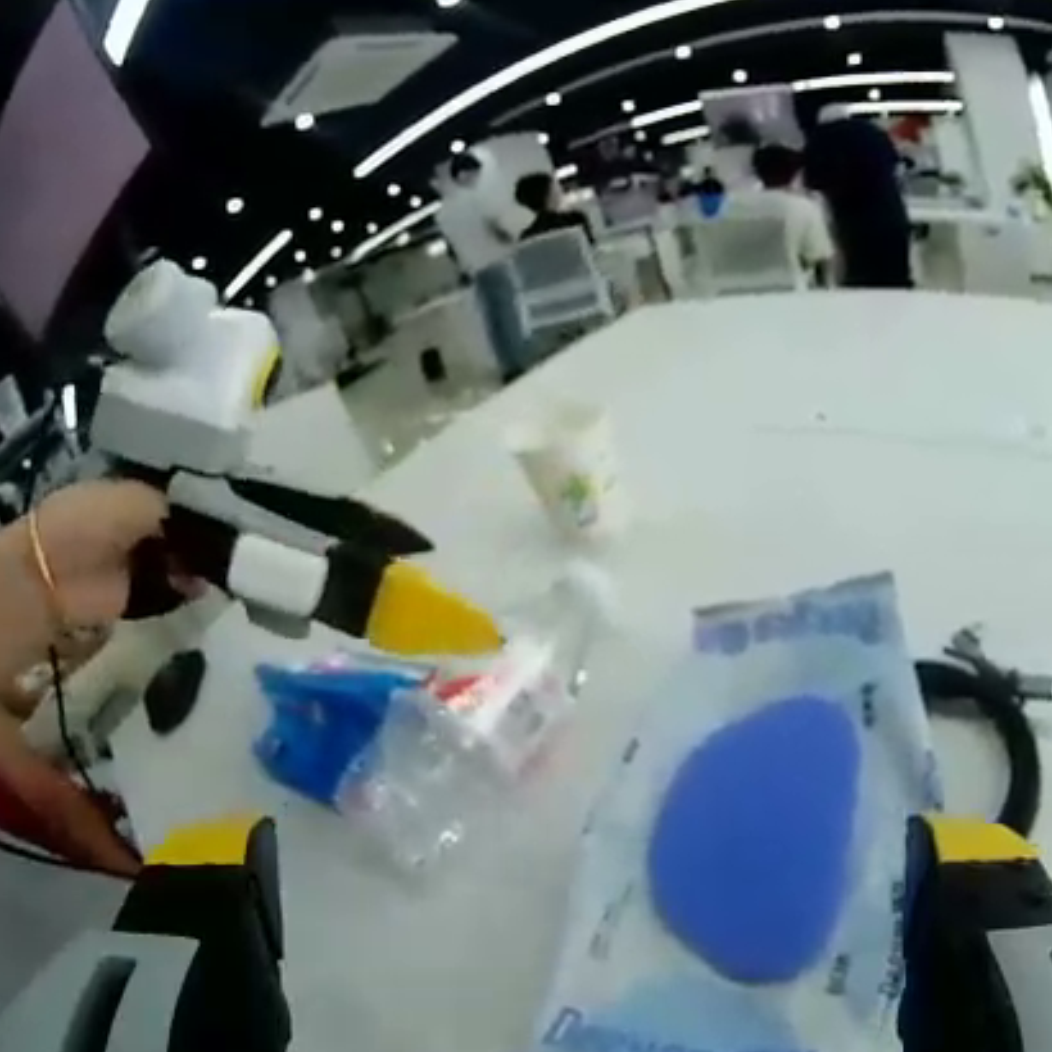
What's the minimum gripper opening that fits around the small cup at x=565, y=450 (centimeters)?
5.9 centimeters
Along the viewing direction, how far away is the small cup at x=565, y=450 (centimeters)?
34.2 centimeters
